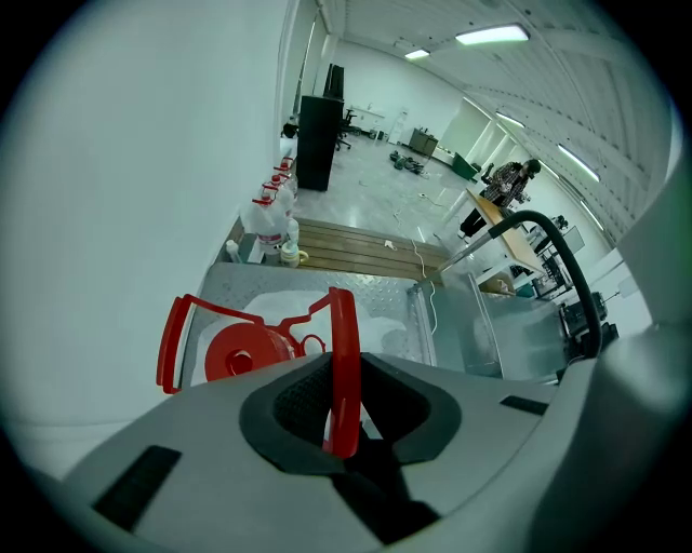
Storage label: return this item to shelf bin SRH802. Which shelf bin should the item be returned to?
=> The item should be returned to shelf bin SRH802.
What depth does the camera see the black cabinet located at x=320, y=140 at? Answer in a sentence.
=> From the lens, the black cabinet located at x=320, y=140 is about 1.40 m away.
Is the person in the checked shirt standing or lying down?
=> Standing
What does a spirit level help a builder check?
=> It helps a builder check whether a surface is perfectly horizontal or vertical.
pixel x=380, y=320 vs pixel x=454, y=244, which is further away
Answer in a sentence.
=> Given pixel x=380, y=320 and pixel x=454, y=244, the farther one from the lens is pixel x=454, y=244.
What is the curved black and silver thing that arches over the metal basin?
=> A faucet
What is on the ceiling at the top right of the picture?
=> There are long, bright lights on the ceiling.
